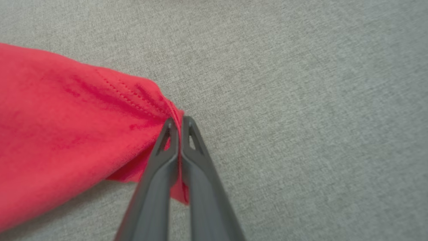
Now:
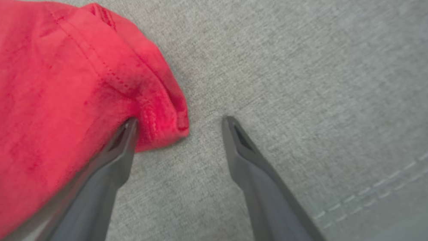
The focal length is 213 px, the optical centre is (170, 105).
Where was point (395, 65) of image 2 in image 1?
out of view
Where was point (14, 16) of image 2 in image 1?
[11, 104]
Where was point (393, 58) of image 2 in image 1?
[313, 236]
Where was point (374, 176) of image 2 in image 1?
out of view
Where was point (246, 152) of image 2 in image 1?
on the gripper
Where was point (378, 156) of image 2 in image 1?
out of view
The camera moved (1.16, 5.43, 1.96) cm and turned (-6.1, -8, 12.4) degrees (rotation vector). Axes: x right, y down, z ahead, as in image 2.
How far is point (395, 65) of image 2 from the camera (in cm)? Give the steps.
In image 1: out of view, so can't triangulate
Estimated depth ≈ 7.6 cm
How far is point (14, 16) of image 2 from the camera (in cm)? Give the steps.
In image 1: (11, 104)
Lens distortion: too large to triangulate
Estimated depth ≈ 11.6 cm
